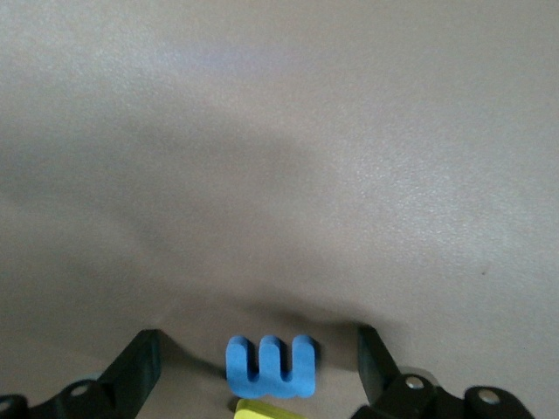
Query: At what distance from the camera does pixel (x=411, y=230) appear (metres)?
Result: 0.138 meters
Query: Work out how far pixel (x=374, y=342) is from the camera's viewpoint. Report lengths in metres.
Result: 0.132 meters
Query: How far from the camera would you say pixel (x=528, y=113) is (metres)?
Result: 0.133 meters
Query: What's the depth of pixel (x=237, y=193) in this frame (metres)?
Result: 0.137 meters
Query: what's the real distance pixel (x=525, y=326) to pixel (x=237, y=193)
Report lengths in metres.
Result: 0.134 meters
Query: the depth at pixel (x=525, y=326) (metres)?
Result: 0.143 meters
Query: Length of the straight line joining pixel (x=411, y=230) and pixel (x=311, y=75) (metres)?
Result: 0.074 meters
Query: Depth estimate for pixel (x=500, y=342), please. Report lengths in metres.
Result: 0.144 meters
